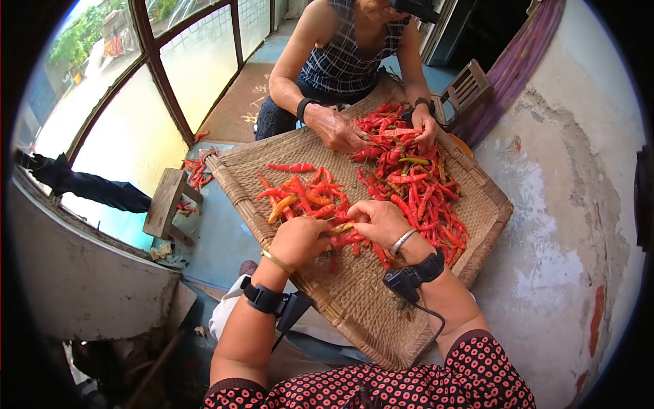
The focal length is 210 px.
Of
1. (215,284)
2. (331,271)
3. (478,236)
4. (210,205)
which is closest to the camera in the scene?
(331,271)

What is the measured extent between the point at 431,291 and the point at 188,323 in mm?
806

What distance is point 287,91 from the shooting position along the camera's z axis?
1.509ft

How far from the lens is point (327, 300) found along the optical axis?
12.11 inches

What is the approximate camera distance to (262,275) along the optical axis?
26.9cm

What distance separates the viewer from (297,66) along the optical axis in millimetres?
477

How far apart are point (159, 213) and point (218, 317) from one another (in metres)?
0.520

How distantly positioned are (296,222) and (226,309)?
22.2 cm

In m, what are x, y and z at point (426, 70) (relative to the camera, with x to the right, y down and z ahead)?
(0.969, -1.320, 1.701)

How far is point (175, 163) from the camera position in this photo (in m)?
0.798

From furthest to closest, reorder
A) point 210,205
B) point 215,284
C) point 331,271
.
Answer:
1. point 210,205
2. point 215,284
3. point 331,271

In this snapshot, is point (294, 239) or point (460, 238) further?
point (460, 238)

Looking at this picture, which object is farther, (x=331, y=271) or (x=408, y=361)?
(x=331, y=271)

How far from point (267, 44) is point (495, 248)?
219.1 centimetres

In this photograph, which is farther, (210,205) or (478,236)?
(210,205)

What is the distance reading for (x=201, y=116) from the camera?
980mm

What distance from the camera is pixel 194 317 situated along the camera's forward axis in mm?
563

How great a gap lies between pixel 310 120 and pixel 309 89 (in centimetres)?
36.7

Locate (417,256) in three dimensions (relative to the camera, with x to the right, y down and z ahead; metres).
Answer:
(0.123, 0.083, 0.277)

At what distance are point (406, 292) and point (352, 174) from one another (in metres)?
0.330

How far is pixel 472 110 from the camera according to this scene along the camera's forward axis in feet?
2.219

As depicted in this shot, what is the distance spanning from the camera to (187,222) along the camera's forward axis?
75.9 cm

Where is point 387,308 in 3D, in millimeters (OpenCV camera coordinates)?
(120, 237, 399)
